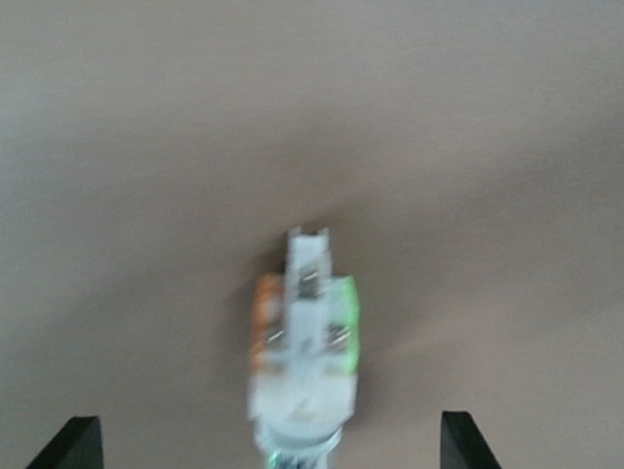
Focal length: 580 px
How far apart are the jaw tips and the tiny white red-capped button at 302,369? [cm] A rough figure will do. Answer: My estimate: 2 centimetres.
